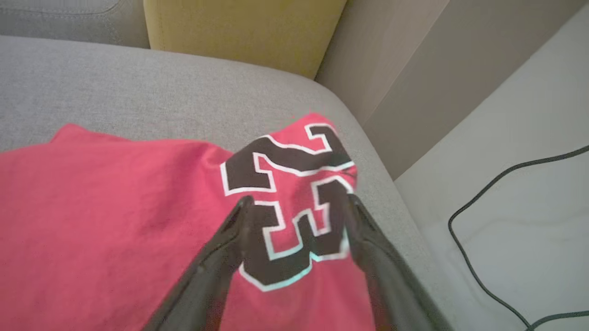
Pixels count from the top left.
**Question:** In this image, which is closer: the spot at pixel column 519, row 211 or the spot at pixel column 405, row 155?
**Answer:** spot at pixel column 519, row 211

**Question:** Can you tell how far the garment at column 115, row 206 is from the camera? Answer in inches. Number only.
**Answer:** 5.2

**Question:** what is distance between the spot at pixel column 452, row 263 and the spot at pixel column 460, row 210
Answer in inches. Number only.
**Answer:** 4.6

